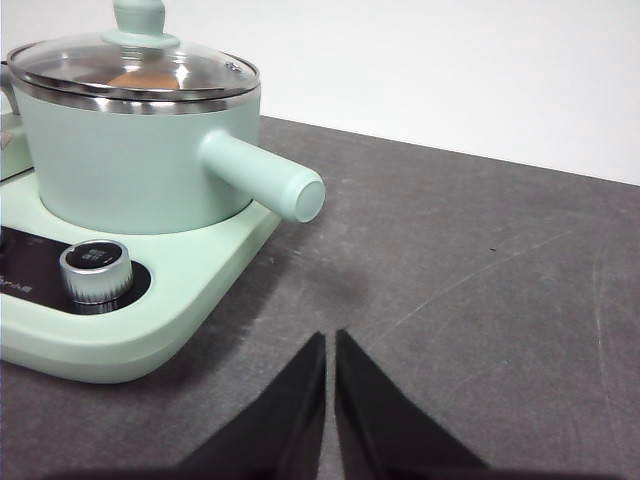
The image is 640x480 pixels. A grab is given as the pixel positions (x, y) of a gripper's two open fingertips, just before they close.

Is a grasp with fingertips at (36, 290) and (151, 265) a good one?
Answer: Yes

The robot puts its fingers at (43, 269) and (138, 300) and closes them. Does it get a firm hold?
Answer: Yes

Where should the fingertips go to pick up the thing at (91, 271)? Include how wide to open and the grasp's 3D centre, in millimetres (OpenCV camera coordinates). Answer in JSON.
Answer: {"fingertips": [[38, 288], [152, 270]], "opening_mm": 55, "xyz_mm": [-124, 22, 244]}

